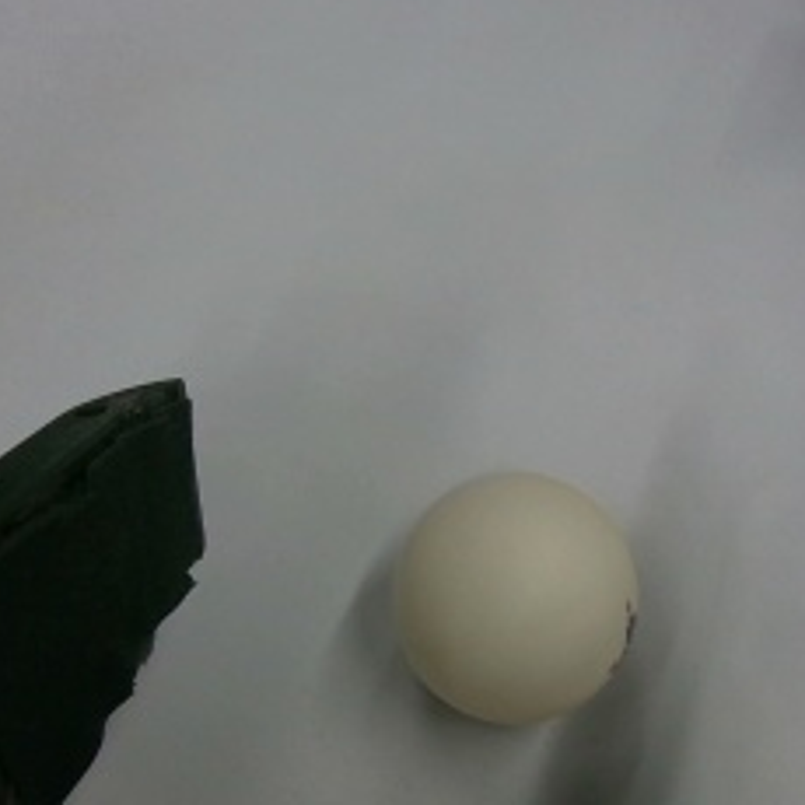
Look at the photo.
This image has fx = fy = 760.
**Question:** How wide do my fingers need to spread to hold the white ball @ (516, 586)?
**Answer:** 3.6 cm

